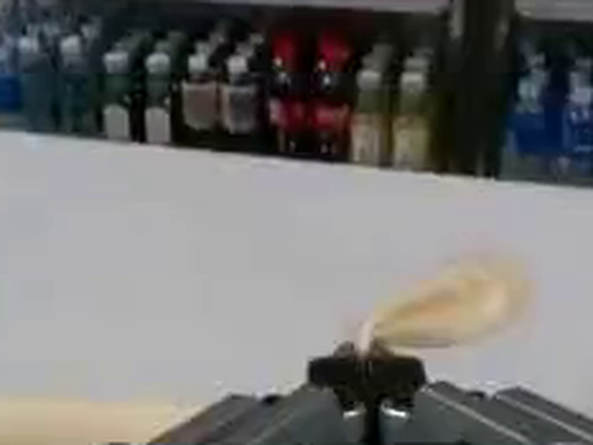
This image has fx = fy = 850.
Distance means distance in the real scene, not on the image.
Q: Compute the norm of the vector from pixel 286,59 to pixel 151,240.
A: I get 0.90 meters.
Q: Between pixel 181,141 and pixel 57,100, how far is it?
A: Looks like 0.22 meters.
Q: In three-dimensional space, how far apart are pixel 342,174 and pixel 337,311?
A: About 0.15 meters apart.
Q: Given pixel 59,29 and pixel 151,240, return the one farther from the camera.
A: Pixel 59,29, I'd say.
Q: Can you tell how far pixel 286,59 is from the camera?
A: 1.35 meters, roughly.
Q: From the camera's point of view, is pixel 57,100 or pixel 342,174 farther away?
A: Pixel 57,100 is farther.
Q: What depth does the camera see pixel 337,311 at?
A: I'd estimate 0.44 meters.
